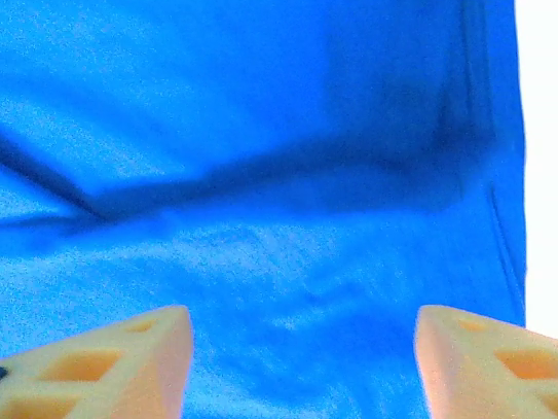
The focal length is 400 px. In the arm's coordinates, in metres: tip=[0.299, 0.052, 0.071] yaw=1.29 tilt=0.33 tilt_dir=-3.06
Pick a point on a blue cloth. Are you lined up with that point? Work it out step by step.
Blue cloth: at (253, 126)
Where the gripper would land: (322, 242)
Error right in the picture ≈ -0.025 m
Error up in the picture ≈ 0.045 m
Picture right, in the arm's axes = (cos(yaw), sin(yaw)) = (cos(1.29), sin(1.29)) = (0.277, 0.961)
Picture up, in the arm's axes = (-sin(yaw), cos(yaw)) = (-0.961, 0.277)
Move = error right · picture right + error up · picture up = -0.025 · (0.277, 0.961) + 0.045 · (-0.961, 0.277) = (-0.050, -0.012) m
Target = tip + move = (0.299, 0.052) + (-0.050, -0.012) = (0.249, 0.040) m
Length of the move = √((-0.050)² + (-0.012)²) = 0.051 m
Lined up (within 0.02 m)? 0.051 ≥ 0.02, so no
